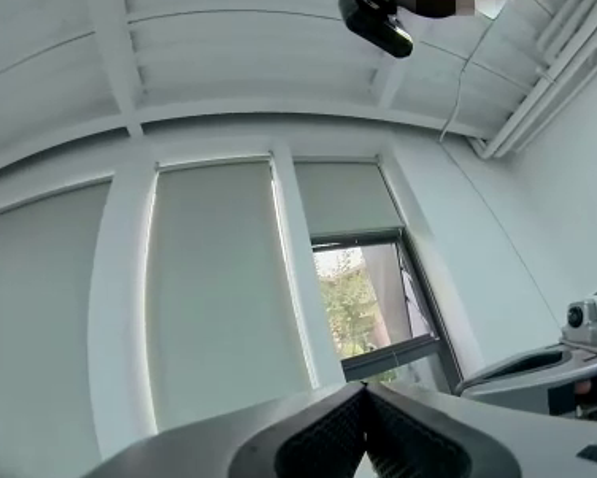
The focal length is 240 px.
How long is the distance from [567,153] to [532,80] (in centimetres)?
76.3

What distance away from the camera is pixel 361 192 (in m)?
1.676

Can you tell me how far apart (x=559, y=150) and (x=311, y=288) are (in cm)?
251.8

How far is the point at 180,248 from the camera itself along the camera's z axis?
1.308 metres

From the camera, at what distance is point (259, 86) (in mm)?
1523

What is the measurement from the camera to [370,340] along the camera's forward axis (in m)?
1.310

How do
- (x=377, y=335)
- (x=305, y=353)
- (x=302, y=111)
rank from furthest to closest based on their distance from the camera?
(x=302, y=111), (x=377, y=335), (x=305, y=353)

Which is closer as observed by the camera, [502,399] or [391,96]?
[502,399]

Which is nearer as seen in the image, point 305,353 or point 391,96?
point 305,353

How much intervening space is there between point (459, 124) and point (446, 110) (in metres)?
0.172

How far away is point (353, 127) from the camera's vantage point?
1.723m

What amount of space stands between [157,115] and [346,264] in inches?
60.33

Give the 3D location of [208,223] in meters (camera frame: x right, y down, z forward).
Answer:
(-0.513, -0.095, 1.401)

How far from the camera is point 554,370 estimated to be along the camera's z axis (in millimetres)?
75

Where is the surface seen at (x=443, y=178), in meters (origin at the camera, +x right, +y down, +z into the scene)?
(1.073, -0.493, 1.590)

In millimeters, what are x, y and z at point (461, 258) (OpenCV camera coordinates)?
(973, 98, 1225)

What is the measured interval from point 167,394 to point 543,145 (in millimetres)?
3384

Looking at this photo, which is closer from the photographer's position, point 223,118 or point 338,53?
point 338,53

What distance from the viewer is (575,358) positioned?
75 mm

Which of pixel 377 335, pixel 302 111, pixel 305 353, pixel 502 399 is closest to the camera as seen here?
pixel 502 399

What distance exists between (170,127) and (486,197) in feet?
7.888

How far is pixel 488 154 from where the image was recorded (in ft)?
6.005

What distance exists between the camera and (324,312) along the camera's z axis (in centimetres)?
100.6
